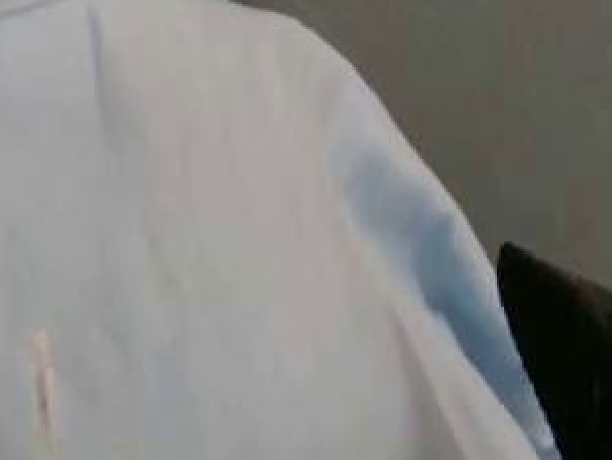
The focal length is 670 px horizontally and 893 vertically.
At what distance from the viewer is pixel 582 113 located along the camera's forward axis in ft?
1.254

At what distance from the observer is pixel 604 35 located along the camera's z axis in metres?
0.366

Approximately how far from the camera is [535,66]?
0.378 metres

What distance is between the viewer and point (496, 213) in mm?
412
